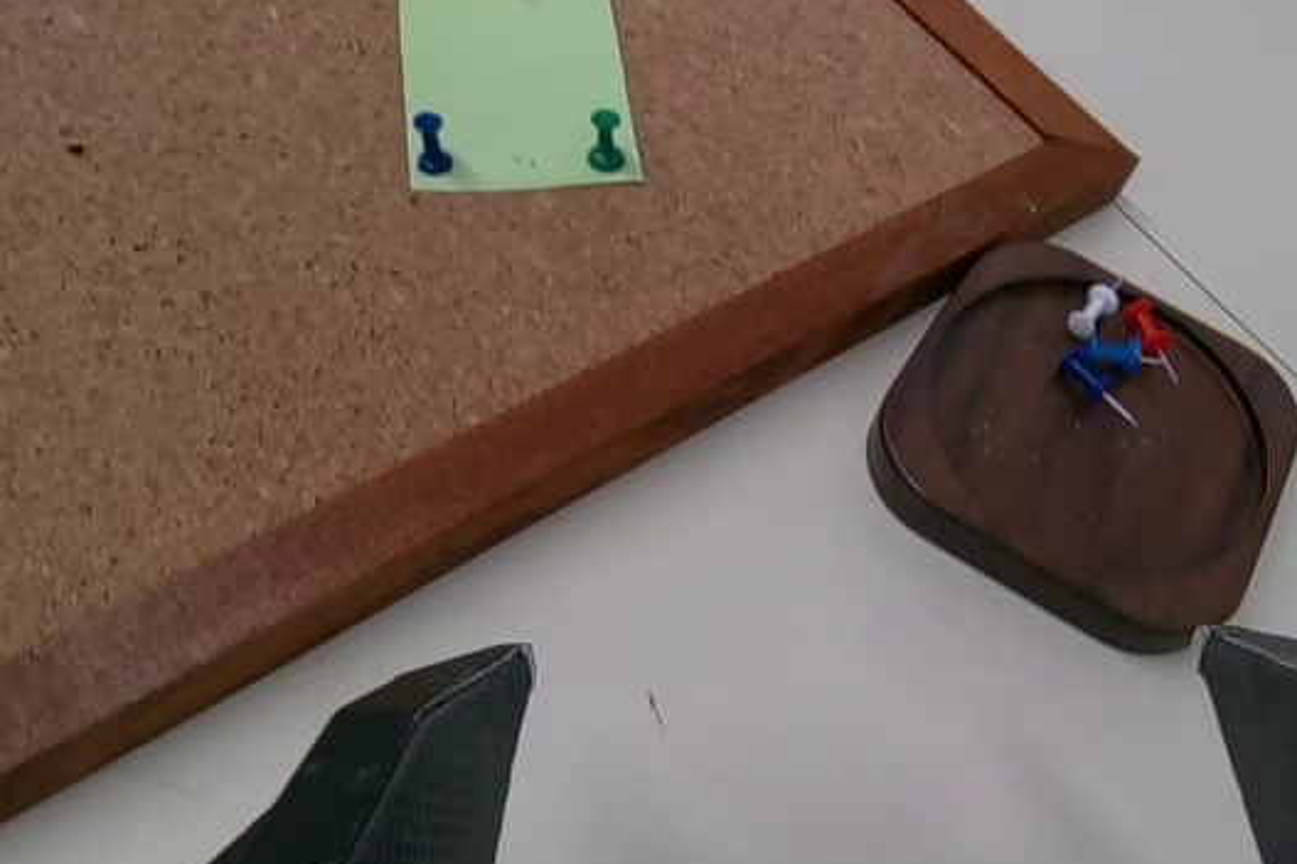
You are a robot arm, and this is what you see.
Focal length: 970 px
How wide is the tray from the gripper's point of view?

0.09 m

